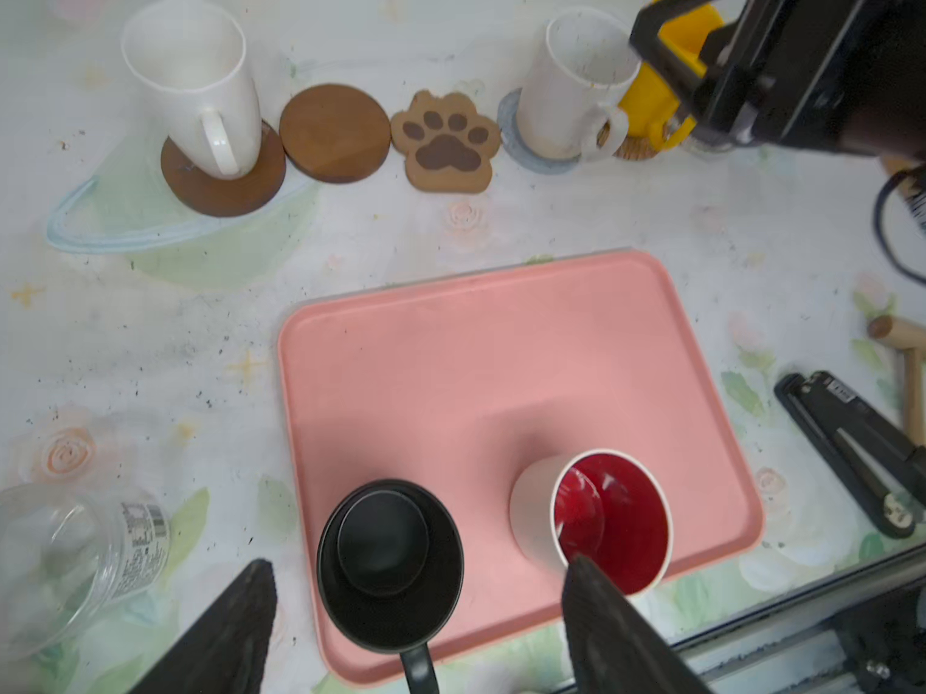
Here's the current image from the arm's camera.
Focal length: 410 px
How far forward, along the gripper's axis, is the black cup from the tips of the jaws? 6.1 inches
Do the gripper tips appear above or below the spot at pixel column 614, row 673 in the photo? above
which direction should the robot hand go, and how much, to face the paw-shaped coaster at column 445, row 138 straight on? 1.3 inches to the right, then 3.2 inches up
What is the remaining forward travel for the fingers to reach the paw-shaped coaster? 16.5 inches
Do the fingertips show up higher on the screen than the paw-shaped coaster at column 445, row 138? no
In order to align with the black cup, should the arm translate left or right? left
